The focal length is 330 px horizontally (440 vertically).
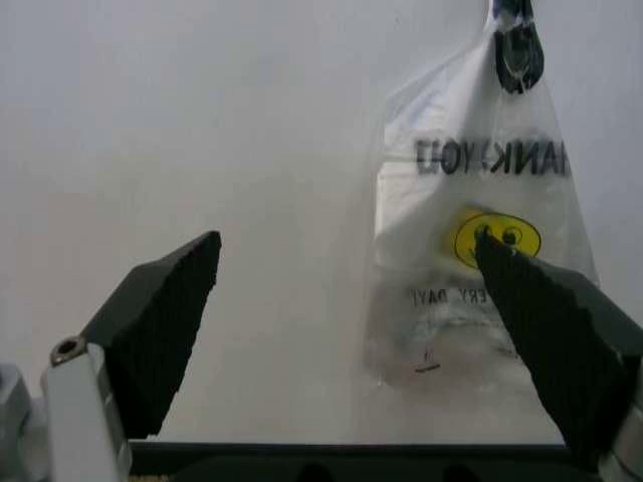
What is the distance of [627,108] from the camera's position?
442mm

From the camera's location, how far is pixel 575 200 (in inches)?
16.47

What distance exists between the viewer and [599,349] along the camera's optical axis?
7.3 cm

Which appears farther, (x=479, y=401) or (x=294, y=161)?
(x=479, y=401)

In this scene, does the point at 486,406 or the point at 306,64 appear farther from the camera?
the point at 486,406

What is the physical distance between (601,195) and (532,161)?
0.158 metres

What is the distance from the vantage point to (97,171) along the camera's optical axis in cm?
40.1

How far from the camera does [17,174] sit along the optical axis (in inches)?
15.50

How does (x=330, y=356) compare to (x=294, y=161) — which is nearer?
(x=294, y=161)

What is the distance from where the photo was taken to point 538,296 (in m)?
0.091

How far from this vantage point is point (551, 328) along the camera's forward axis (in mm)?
88

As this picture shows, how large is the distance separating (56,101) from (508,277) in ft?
1.558

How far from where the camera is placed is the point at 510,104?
0.395 m

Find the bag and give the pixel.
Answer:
(472, 241)

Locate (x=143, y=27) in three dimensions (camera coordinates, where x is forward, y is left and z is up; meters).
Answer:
(0.363, 0.198, 0.182)

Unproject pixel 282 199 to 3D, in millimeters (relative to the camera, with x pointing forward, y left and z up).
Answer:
(431, 48, 44)

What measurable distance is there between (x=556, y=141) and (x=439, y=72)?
159 mm
